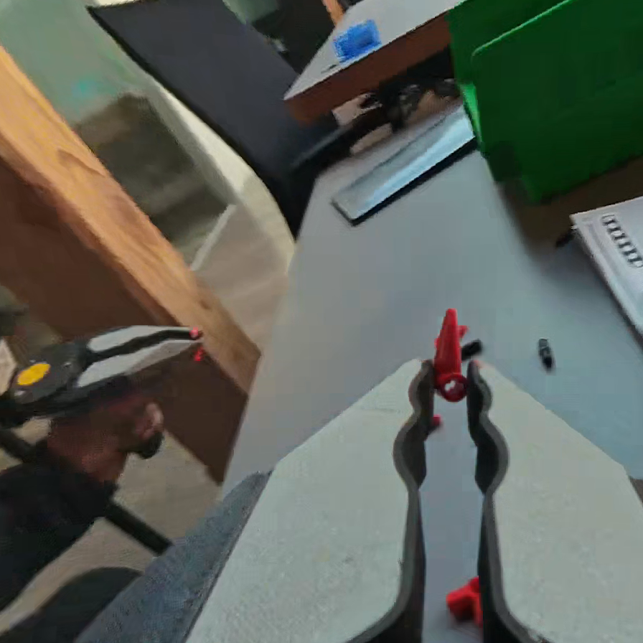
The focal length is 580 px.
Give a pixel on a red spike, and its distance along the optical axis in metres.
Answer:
(448, 355), 0.140 metres

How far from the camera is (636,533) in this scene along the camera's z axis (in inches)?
2.83

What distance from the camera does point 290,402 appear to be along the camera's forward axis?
14.39 inches

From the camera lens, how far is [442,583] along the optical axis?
0.193 meters

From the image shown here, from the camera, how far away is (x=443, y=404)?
275 millimetres

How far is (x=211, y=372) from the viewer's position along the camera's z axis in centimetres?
107.8

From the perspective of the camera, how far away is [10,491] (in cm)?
55.2

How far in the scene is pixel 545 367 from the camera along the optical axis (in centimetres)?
25.3

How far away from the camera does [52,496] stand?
0.558m
